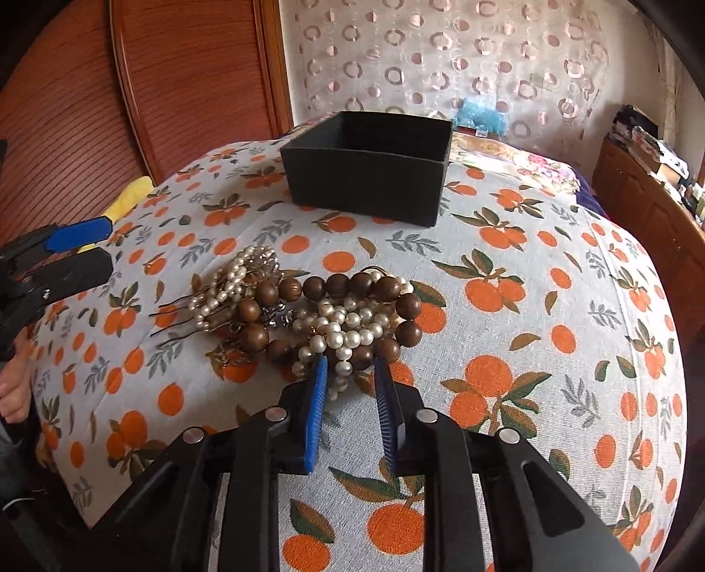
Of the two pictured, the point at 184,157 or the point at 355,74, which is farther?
the point at 355,74

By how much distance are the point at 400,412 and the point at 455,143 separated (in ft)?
4.215

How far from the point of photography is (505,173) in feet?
2.849

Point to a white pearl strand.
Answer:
[339, 330]

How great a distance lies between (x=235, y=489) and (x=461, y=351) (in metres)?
0.124

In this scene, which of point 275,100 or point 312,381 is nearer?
point 312,381

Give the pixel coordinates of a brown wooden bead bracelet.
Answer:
[335, 286]

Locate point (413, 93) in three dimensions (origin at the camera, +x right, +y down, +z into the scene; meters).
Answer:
(0.444, -1.459, 1.508)

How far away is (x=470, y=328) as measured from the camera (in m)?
0.144

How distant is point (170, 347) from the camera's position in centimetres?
14.6

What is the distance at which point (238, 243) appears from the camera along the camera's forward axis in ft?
0.670

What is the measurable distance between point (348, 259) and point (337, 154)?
7.8 centimetres

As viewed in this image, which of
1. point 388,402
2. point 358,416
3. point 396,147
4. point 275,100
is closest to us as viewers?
point 388,402

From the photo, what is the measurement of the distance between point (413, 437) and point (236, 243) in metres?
0.192

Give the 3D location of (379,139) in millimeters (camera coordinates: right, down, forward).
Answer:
(32, -177, 267)

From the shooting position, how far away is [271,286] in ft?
0.460

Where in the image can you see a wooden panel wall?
(185,88)

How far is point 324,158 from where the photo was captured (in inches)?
7.20

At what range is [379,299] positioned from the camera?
0.456 ft

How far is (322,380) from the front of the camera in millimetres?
101
